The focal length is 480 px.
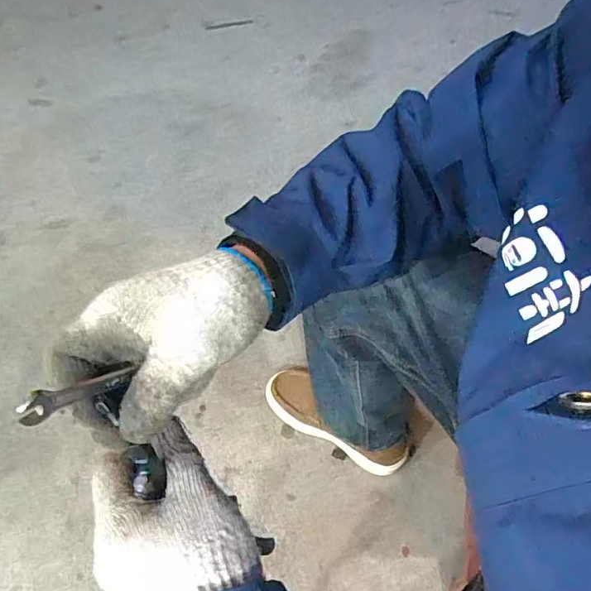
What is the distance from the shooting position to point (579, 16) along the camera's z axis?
28.7 centimetres

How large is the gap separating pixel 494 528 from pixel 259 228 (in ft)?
0.73

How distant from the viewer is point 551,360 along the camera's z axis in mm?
239

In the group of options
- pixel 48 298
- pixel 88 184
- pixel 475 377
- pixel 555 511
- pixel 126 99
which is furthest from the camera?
pixel 126 99

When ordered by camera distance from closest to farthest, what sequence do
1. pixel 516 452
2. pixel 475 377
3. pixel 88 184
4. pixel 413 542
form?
pixel 516 452, pixel 475 377, pixel 413 542, pixel 88 184

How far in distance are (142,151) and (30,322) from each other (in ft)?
1.83

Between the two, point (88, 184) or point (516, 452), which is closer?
point (516, 452)

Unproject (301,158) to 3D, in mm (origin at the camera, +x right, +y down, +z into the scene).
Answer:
(15, -341, 1297)

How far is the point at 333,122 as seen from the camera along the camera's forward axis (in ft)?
4.49

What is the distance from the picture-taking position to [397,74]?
1474 millimetres

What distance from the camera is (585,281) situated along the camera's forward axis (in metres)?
0.25

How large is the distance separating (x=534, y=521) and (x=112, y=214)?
1164 mm

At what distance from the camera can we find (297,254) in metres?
0.33

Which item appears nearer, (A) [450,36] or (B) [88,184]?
(B) [88,184]

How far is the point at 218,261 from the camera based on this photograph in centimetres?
30.3

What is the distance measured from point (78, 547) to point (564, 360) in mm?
821

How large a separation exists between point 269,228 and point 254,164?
997 millimetres

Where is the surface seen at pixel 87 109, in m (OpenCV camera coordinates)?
(-0.577, -0.501, 1.401)

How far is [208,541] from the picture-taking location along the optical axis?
0.26 meters

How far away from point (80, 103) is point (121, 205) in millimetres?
391

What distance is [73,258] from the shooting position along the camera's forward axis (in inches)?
43.72

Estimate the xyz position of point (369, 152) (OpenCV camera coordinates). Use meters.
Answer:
(0.055, -0.104, 0.381)

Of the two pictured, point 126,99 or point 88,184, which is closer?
point 88,184
